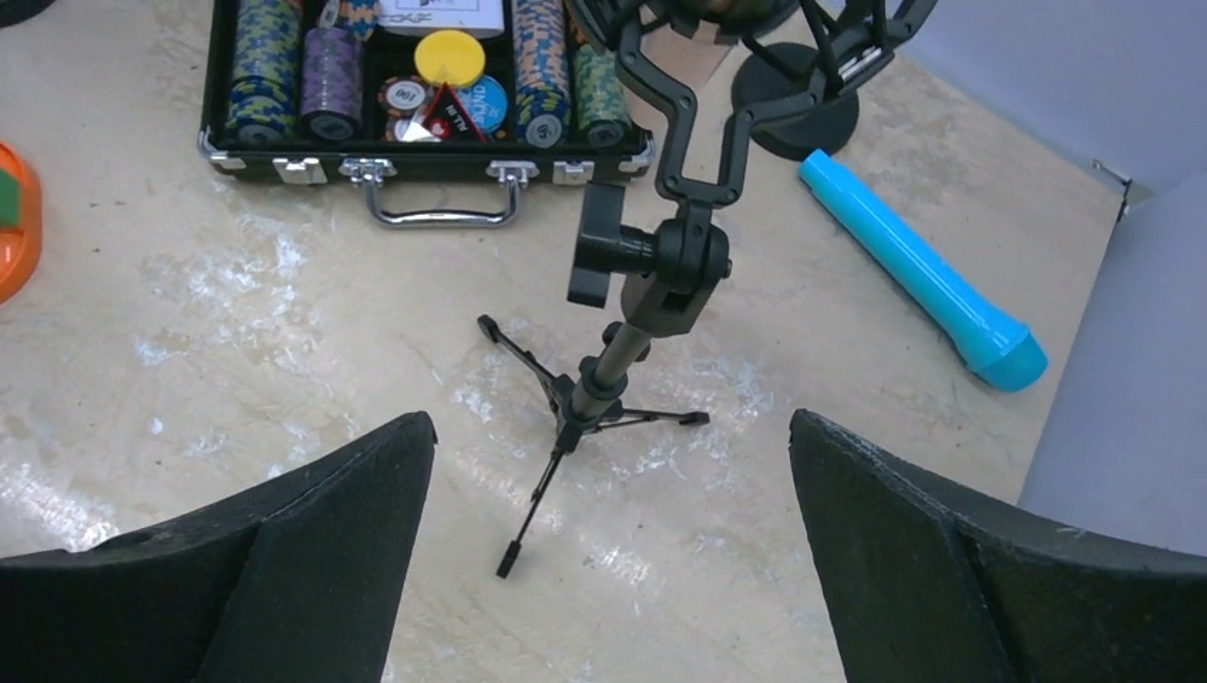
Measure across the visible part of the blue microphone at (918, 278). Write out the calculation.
True size ≈ 23.0 cm
Opposite edges: (799, 174), (1035, 380)
Size in the image = √((1035 − 799)² + (380 − 174)²) = 313 px
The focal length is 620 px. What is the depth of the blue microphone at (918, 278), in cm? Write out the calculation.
Depth = focal length × true size / size in the image = 620 × 23.0 / 313 = 45.6 cm
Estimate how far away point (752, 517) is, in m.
0.42
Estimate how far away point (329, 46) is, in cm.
41.1
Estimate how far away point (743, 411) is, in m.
0.44
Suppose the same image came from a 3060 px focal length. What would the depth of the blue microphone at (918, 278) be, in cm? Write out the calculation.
Depth = focal length × true size / size in the image = 3060 × 23.0 / 313 = 224.9 cm
